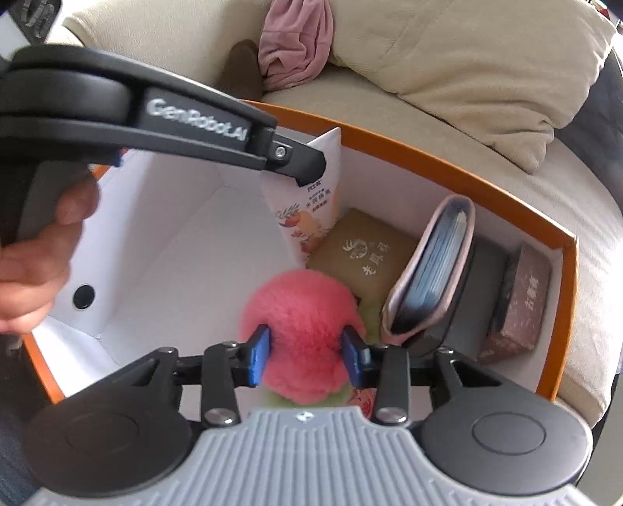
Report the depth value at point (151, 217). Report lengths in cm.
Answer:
about 22.8 centimetres
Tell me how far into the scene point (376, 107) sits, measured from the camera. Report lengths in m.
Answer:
about 0.321 metres
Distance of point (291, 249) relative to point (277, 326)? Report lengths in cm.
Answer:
about 7.5 centimetres
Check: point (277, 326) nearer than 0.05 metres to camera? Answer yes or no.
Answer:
no
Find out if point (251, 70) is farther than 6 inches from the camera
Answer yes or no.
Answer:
yes
